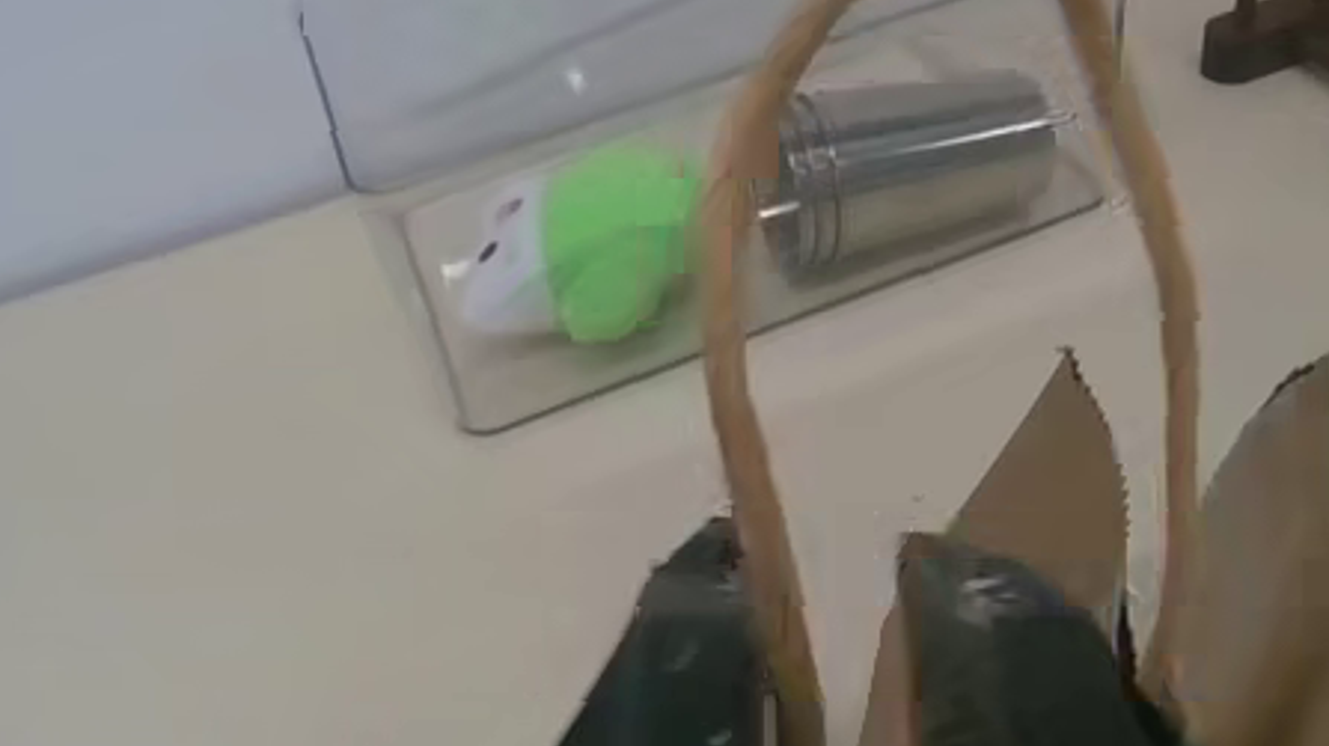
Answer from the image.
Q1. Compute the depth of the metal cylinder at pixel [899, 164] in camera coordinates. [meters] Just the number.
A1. 0.372

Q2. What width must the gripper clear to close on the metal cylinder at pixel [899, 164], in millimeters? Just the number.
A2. 49

